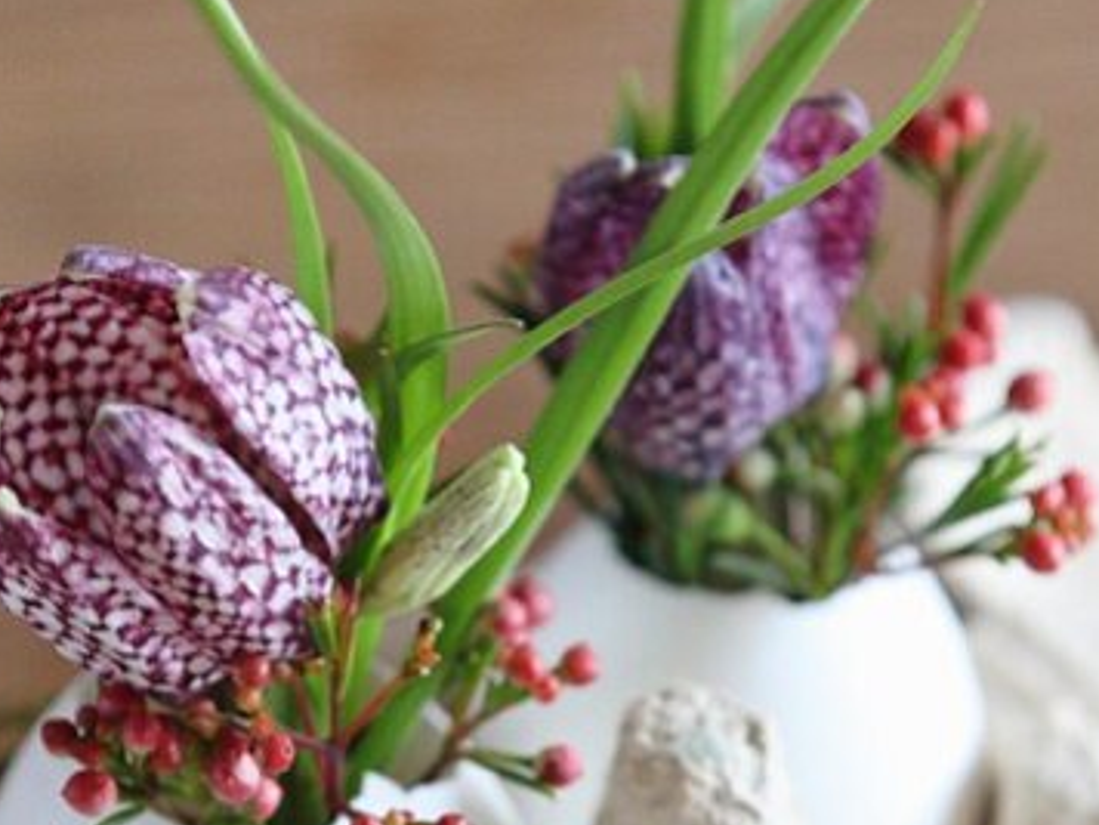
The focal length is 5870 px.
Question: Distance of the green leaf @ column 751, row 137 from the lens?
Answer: Approximately 17.1 inches.

